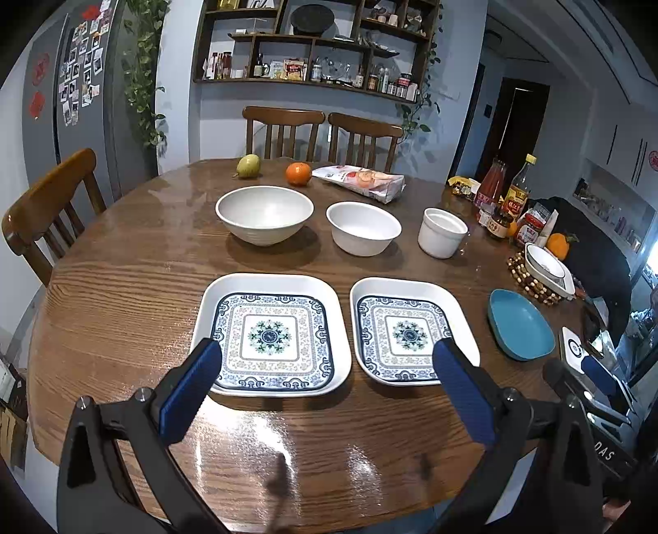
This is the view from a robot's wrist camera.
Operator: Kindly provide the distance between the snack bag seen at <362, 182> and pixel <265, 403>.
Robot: 48.9cm.
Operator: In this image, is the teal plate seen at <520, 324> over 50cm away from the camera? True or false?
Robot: False.
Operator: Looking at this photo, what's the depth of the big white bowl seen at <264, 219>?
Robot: 39.0cm.
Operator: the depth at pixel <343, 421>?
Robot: 18.4cm.
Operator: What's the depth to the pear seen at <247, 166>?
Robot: 53.7cm.
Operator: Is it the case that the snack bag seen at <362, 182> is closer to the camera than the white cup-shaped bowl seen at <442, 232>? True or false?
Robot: False.
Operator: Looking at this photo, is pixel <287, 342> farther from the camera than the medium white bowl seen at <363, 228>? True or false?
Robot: False.
